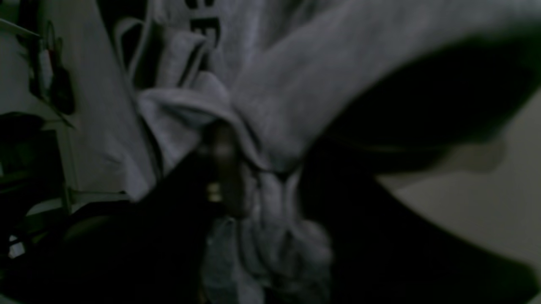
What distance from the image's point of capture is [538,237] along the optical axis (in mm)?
68
